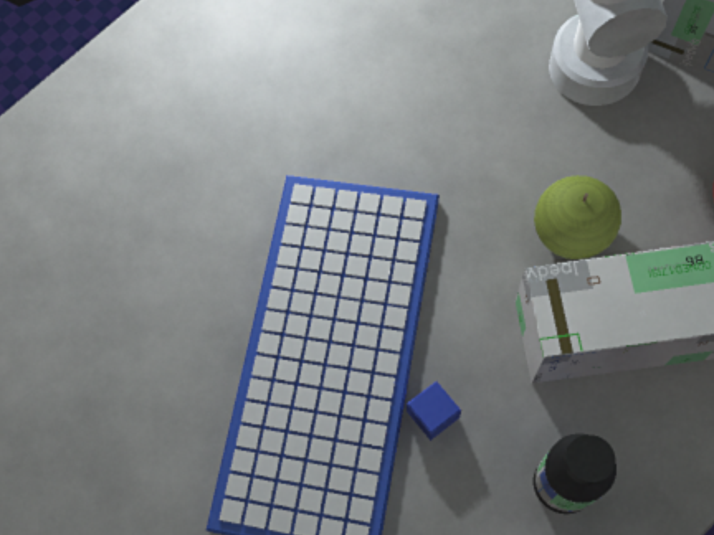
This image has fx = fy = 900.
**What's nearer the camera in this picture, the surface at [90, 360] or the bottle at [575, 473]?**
The bottle at [575, 473]

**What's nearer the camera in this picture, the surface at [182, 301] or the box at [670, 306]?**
The box at [670, 306]

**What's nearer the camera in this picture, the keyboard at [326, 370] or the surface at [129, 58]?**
The keyboard at [326, 370]

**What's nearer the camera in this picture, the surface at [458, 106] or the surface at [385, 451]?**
The surface at [385, 451]

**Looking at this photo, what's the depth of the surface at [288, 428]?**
68.8 cm

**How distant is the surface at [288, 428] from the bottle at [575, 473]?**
22.3 cm

